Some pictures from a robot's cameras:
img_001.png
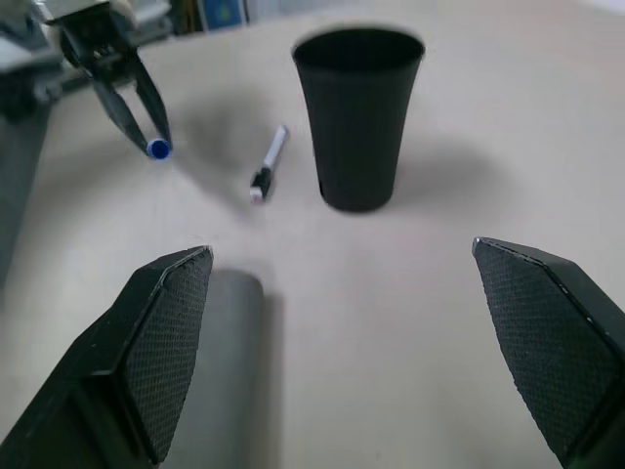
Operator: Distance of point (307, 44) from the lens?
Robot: The camera is 25.8 centimeters from point (307, 44).
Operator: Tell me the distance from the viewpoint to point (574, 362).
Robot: Its depth is about 6.4 centimeters.
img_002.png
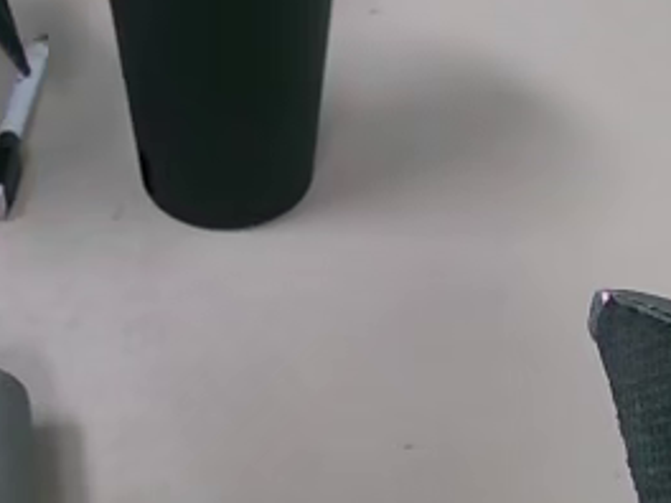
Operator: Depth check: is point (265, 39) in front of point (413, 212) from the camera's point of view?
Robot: Yep
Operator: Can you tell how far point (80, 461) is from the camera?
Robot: 25.6 centimeters or so.
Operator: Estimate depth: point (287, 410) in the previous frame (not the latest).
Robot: 19.9 centimeters or so.
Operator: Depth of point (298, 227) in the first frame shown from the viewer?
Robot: Roughly 29.9 centimeters from the viewpoint.
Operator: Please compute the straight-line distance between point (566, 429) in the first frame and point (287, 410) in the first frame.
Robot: About 15.6 centimeters.
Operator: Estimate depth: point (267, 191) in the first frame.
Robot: I'd estimate 32.6 centimeters.
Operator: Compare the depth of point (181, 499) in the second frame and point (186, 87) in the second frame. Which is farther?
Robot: Point (186, 87) in the second frame.
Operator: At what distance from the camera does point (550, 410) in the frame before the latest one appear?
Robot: That's 7.0 centimeters.
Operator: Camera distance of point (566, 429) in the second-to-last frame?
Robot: 6.6 centimeters.
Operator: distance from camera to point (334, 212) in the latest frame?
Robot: It's roughly 33.8 centimeters from the lens.
